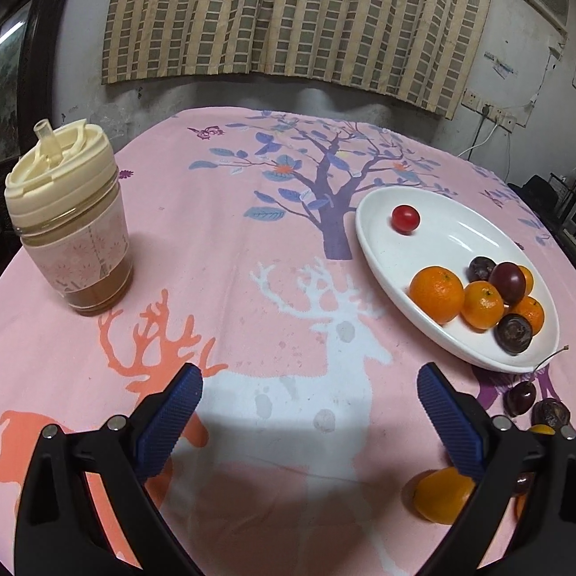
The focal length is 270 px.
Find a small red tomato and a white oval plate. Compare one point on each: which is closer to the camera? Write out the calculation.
Small red tomato: pixel (405, 216), depth ≈ 27.2 cm
White oval plate: pixel (451, 235), depth ≈ 30.5 cm
Comparison: 27.2 < 30.5
Answer: small red tomato
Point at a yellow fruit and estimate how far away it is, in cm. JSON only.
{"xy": [441, 492], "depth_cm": 9.9}
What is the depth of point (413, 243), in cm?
27.6
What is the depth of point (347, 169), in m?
0.382
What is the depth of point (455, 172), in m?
0.538
